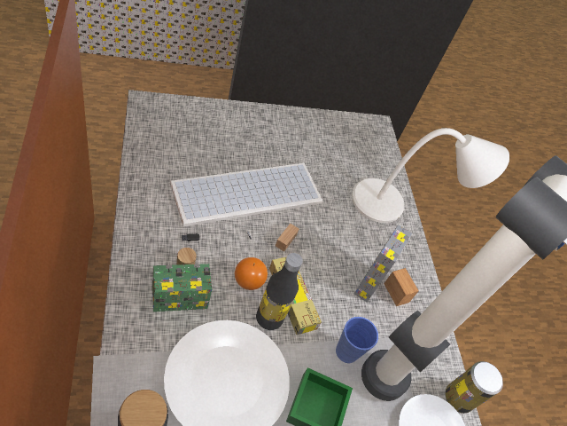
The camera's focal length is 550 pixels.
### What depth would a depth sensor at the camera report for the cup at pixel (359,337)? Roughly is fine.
4 feet.

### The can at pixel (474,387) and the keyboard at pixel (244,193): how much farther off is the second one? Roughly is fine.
1 foot.

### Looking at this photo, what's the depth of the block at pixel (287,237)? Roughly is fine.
4 feet.

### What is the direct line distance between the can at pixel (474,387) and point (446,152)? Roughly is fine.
6 feet.

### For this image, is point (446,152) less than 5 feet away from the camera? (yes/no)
No.

